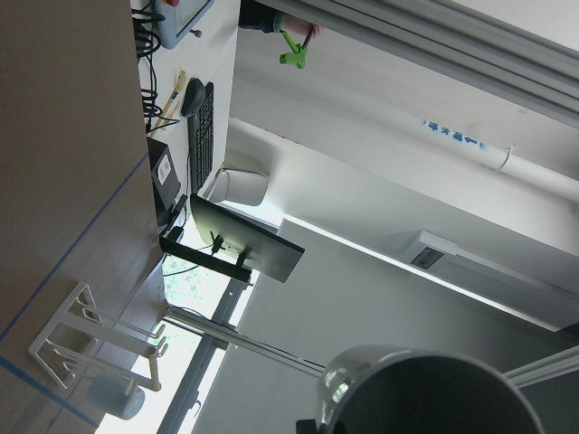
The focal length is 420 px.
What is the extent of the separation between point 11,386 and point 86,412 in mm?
475

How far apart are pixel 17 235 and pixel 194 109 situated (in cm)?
72.1

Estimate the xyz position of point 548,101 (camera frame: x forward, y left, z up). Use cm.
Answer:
(43.5, -26.9, 12.2)

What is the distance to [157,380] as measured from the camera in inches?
31.65

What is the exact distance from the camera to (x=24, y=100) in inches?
17.02

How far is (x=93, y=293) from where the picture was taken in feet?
2.603

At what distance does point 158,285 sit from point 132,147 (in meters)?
0.600

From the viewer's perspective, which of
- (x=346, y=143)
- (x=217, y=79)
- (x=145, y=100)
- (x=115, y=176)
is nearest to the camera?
(x=115, y=176)

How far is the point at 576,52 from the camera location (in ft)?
1.332

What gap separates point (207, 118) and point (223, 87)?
0.553 feet

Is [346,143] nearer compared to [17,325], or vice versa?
[17,325]

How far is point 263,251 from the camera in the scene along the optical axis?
116.8cm

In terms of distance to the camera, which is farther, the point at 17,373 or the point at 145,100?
the point at 145,100

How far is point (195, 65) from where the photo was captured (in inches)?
43.54

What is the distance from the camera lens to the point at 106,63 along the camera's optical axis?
0.542 metres

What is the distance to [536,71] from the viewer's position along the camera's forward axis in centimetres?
41.1

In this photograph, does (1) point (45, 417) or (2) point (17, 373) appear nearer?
(2) point (17, 373)

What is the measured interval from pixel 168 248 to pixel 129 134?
0.617m

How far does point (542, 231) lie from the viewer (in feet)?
7.779

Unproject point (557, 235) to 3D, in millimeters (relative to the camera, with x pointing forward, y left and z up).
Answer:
(2375, -1516, -91)

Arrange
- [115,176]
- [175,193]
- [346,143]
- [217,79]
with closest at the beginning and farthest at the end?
[115,176] < [175,193] < [217,79] < [346,143]

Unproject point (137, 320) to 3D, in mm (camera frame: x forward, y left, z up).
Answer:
(1153, 416, -277)

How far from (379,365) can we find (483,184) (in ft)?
8.191
